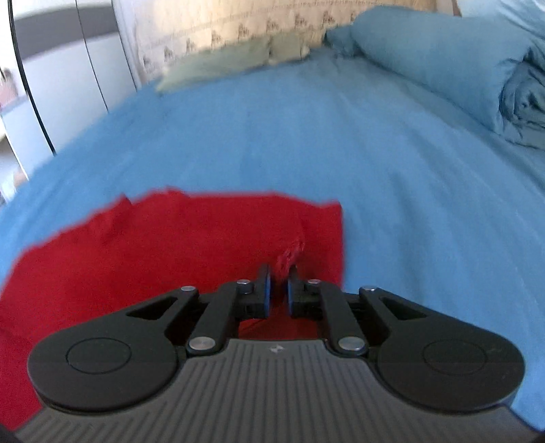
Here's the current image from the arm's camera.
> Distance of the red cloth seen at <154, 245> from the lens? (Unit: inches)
Around 7.6 in
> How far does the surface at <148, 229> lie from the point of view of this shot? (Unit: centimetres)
Around 20.9 cm
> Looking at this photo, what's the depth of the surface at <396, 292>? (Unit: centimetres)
Around 13.8 cm
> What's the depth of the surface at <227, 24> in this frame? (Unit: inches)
Around 41.2 in
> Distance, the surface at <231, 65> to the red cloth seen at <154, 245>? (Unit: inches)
Around 35.7 in
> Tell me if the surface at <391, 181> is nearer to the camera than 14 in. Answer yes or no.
Yes
